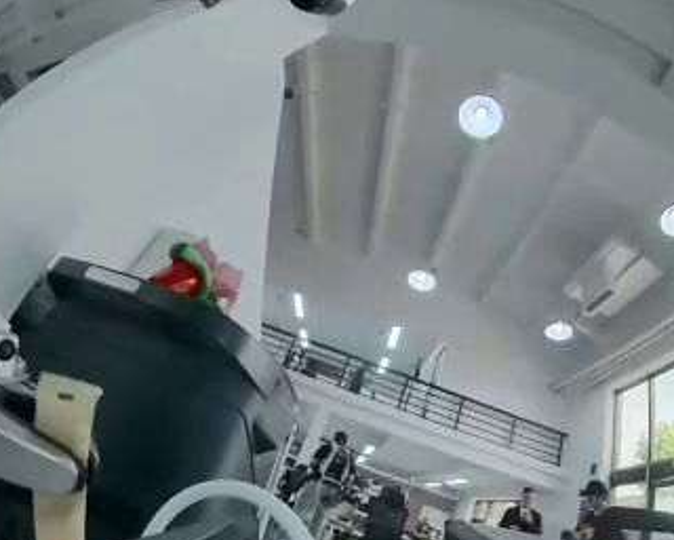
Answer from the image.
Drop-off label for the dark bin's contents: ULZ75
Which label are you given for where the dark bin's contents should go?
The dark bin's contents should go to the place labelled ULZ75.
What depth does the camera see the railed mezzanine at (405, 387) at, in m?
around 6.08 metres
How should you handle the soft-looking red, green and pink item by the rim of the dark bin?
Grip it gently, without squeezing hard
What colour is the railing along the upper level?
Black
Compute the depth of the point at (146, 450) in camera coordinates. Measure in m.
around 0.35 metres
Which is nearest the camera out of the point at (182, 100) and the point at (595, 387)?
the point at (182, 100)
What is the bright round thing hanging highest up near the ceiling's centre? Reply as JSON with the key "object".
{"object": "ceiling light"}
